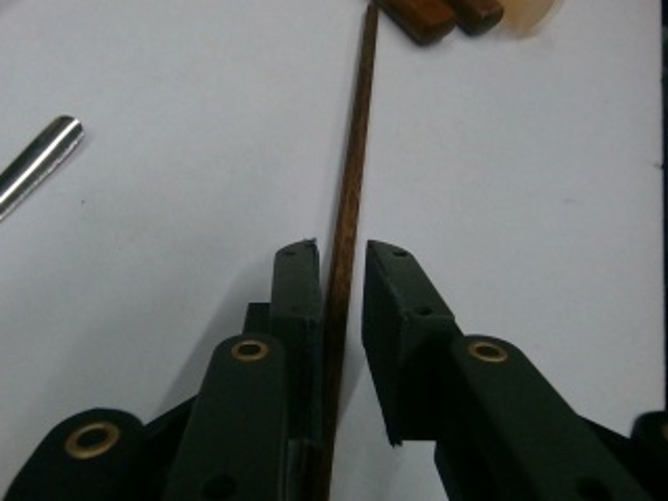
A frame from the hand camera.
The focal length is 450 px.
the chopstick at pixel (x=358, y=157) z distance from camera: 14.4 centimetres
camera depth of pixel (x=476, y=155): 15.9 centimetres
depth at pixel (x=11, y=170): 11.9 centimetres
